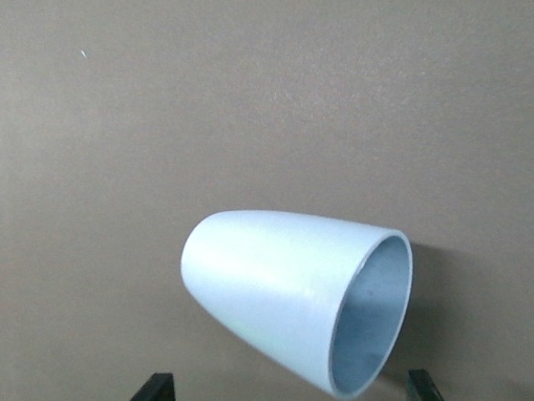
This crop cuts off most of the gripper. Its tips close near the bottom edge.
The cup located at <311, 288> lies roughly 0.050 m from the fingertips.
